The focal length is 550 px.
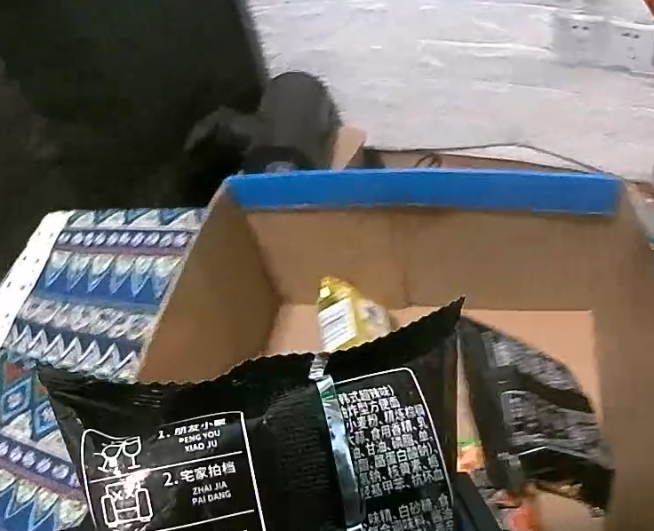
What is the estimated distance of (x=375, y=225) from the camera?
0.31m

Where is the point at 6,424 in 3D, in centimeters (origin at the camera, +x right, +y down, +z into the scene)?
(-24.1, 11.5, 34.7)

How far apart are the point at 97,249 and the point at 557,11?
726 millimetres

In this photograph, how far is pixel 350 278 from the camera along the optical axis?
0.35 m

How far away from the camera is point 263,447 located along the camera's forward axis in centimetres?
8.9

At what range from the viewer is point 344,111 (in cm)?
98.9

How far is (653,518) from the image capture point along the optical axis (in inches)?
7.03

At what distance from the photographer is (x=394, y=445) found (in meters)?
0.10

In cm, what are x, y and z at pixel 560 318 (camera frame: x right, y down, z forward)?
(15.2, 3.1, 33.1)

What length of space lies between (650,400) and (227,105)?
0.80 m

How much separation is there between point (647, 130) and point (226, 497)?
96.3cm

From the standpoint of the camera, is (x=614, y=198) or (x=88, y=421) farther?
(x=614, y=198)

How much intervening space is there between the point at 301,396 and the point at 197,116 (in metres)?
0.77

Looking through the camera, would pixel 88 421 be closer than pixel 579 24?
Yes

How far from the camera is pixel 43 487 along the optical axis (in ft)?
1.03

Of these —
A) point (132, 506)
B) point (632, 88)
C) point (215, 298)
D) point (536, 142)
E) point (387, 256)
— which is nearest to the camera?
point (132, 506)

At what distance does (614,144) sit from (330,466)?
95.1 cm

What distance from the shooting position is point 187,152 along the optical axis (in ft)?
2.58

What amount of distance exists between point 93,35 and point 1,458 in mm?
477

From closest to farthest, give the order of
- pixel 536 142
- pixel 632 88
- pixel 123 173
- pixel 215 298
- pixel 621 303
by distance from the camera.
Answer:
1. pixel 621 303
2. pixel 215 298
3. pixel 123 173
4. pixel 632 88
5. pixel 536 142

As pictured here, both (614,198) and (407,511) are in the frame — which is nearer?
(407,511)

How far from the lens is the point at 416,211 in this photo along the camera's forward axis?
0.30 m

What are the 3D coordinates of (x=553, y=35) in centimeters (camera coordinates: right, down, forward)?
(35.6, -36.9, 75.5)
